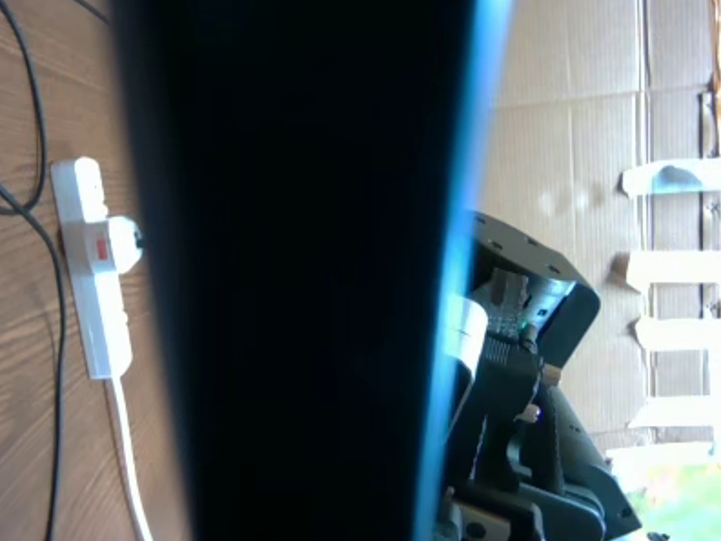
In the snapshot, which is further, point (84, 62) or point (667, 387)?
point (667, 387)

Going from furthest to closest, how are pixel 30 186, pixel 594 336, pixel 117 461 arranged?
pixel 594 336 > pixel 117 461 > pixel 30 186

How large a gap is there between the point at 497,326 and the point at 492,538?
8.0cm

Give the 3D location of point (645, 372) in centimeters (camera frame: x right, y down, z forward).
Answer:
(47.4, 17.0, 102.4)

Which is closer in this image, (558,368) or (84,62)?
(558,368)

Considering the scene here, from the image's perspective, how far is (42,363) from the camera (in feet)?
1.477

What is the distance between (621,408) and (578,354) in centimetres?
12.7

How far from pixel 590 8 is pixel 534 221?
0.327 metres

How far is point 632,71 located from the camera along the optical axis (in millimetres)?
929

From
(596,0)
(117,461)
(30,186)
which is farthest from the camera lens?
(596,0)

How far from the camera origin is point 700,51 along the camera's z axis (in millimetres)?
930

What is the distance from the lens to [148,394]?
26.55 inches

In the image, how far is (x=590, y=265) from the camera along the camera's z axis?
983mm

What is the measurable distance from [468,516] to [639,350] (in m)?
0.928

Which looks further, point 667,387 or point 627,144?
point 667,387

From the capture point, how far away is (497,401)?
0.154m

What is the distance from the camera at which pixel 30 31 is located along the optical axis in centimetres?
48.2

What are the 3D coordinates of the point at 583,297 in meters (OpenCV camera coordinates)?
(0.091, 0.011, 0.250)

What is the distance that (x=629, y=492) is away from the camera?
3.483ft

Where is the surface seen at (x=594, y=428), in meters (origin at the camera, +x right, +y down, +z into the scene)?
(0.396, 0.270, 1.038)

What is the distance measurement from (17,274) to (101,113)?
0.877ft

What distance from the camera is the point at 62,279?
1.636ft

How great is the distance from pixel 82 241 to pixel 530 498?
425mm
